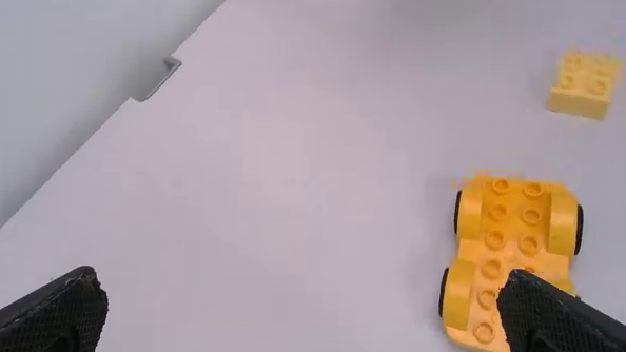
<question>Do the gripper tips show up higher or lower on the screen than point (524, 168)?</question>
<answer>Lower.</answer>
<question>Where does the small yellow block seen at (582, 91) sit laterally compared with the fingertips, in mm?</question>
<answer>175 mm to the right.</answer>
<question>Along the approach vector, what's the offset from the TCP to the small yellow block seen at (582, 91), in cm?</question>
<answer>17.0 cm.</answer>
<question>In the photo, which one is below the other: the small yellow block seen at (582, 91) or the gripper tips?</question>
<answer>The gripper tips.</answer>
